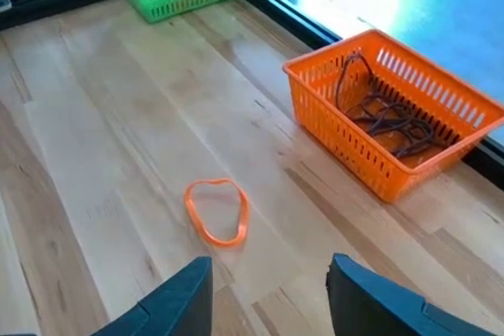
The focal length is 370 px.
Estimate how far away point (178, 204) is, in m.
0.311
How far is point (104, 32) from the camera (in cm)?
47.5
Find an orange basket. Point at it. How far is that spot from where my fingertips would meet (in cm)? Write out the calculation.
Where the fingertips would meet: pixel (276, 270), depth ≈ 10.9 cm
Orange basket: pixel (460, 113), depth ≈ 31.3 cm
Ahead = object depth - fingertip depth = 31.3 - 10.9 = 20.4 cm
Right of the fingertips ≈ 17.6 cm
Down from the fingertips ≈ -9.7 cm
Total distance = √(ahead² + right² + down²) = √(20.4² + 17.6² + (-9.7)²) = 28.6 cm
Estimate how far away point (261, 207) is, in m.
0.307
